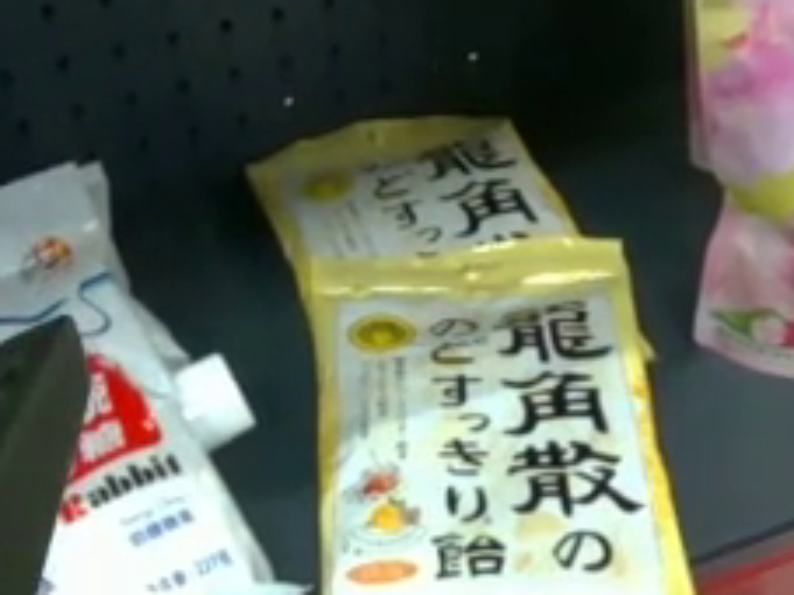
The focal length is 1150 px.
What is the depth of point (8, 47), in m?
0.472
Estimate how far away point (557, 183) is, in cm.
55.0
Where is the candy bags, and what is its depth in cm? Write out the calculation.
Position in the image: (505, 432)
Endpoints: (318, 462), (656, 427)
Size in pixels = √((656 - 318)² + (462 - 427)²) = 340 px
Real size ≈ 12.3 cm
Depth = focal length · real size / size in pixels = 1150 · 12.3 / 340 = 41.6 cm
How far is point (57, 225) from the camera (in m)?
0.452
